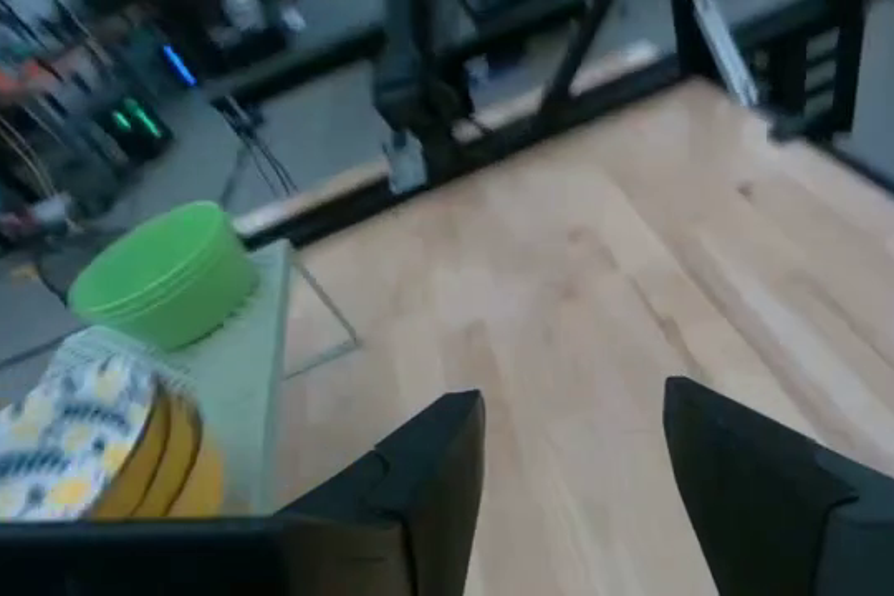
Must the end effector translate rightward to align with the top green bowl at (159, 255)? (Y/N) N
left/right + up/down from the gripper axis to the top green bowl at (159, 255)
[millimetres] Shift 302 millimetres left and 55 millimetres down.
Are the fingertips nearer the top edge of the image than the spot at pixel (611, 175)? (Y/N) N.
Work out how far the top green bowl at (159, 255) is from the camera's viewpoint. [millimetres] I'd estimate 430 millimetres.
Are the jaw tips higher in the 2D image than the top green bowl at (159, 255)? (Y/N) N.
